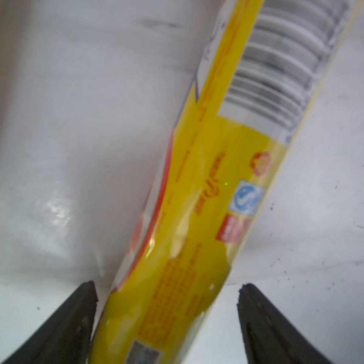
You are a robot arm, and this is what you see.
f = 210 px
<question>How do I get my jaws over to the yellow roll at column 199, row 221? Need all three directions.</question>
<answer>Right: 0.3 inches, up: 2.0 inches, back: 0.5 inches.</answer>
